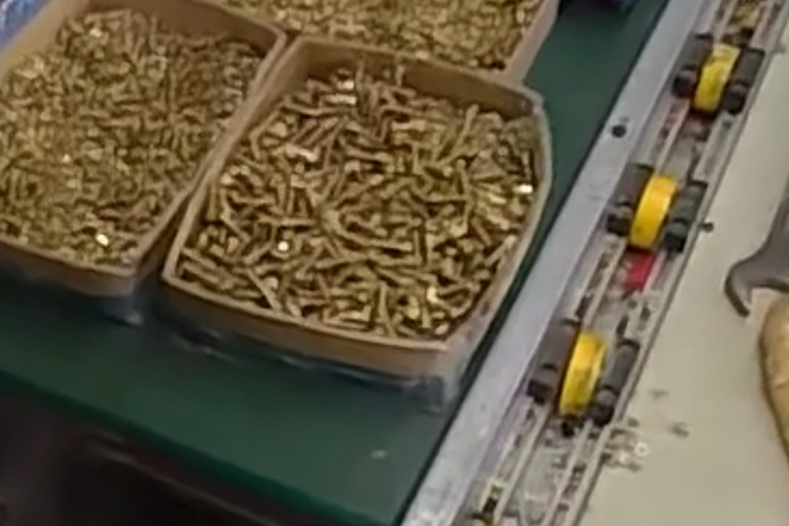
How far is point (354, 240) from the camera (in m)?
0.729
